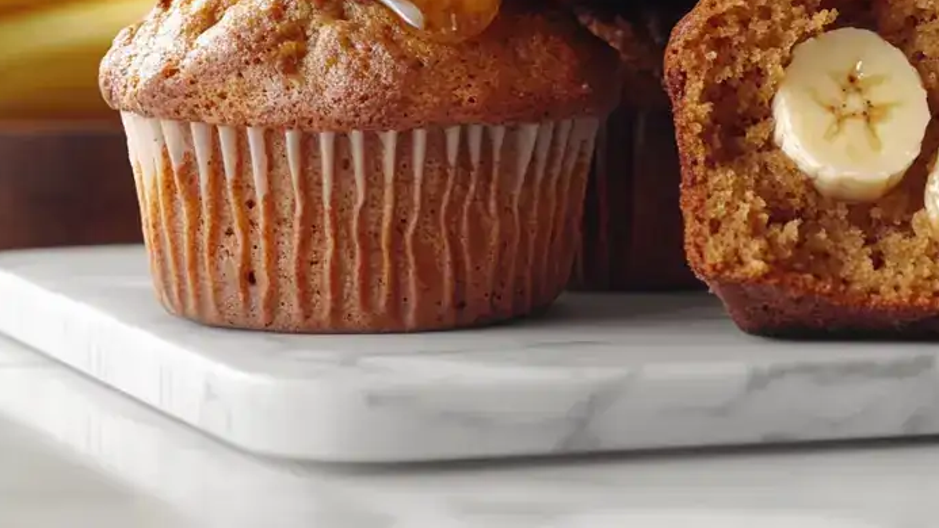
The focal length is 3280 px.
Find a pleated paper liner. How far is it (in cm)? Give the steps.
Location: (358, 221)
Endpoints: (144, 225), (579, 221)
Size in the image = √((579 − 144)² + (225 − 221)²) = 435 px
Actual size ≈ 6.4 cm
Depth = focal length × actual size / size in the image = 3280 × 6.4 / 435 = 48.3 cm
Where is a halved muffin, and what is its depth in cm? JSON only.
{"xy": [900, 142], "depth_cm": 46.9}
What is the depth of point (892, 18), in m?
0.477
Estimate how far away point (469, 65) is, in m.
0.478
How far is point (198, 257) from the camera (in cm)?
48.0
